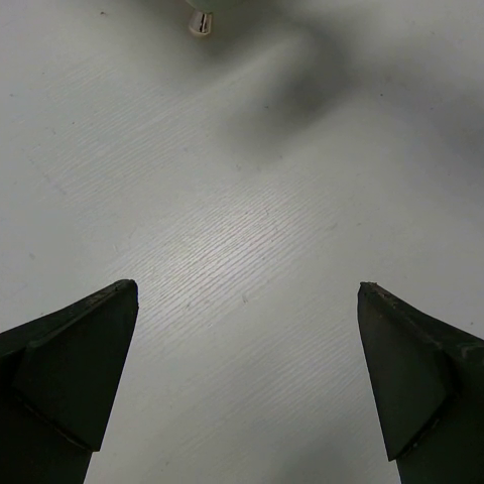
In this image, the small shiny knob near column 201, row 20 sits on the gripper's left.
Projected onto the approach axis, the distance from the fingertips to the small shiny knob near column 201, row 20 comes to 32.9 centimeters.
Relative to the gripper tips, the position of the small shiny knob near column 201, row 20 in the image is higher.
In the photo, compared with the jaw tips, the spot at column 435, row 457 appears lower.
